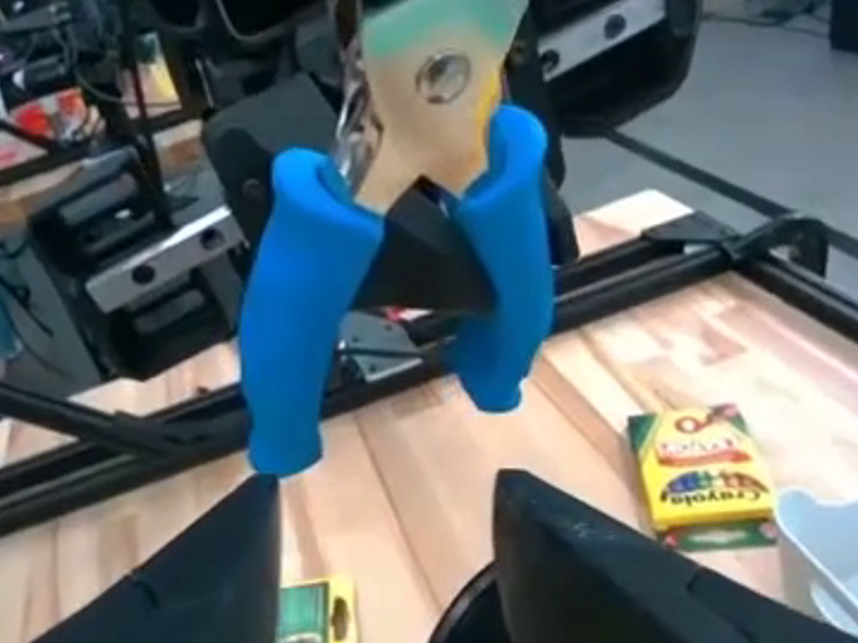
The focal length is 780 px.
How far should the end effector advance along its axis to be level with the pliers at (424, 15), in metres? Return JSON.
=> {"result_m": 0.022}
